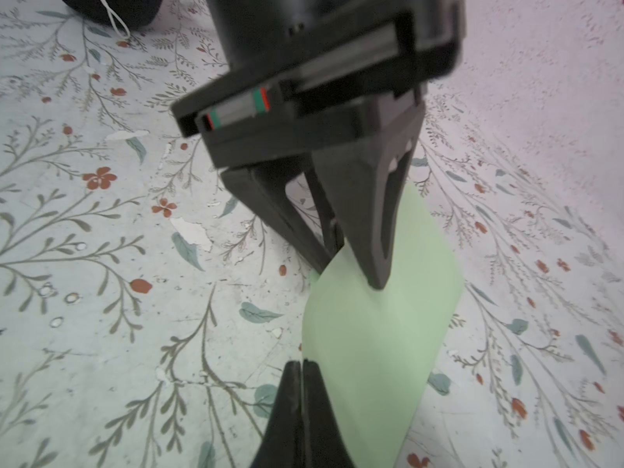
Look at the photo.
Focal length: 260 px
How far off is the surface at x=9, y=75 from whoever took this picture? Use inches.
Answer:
About 7.5 inches
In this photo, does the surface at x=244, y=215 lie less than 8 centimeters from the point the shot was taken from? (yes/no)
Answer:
No
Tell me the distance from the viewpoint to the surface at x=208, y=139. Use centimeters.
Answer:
About 9.4 centimeters
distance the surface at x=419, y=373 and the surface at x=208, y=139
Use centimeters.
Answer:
About 17.1 centimeters
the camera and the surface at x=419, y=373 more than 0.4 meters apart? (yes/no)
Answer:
No
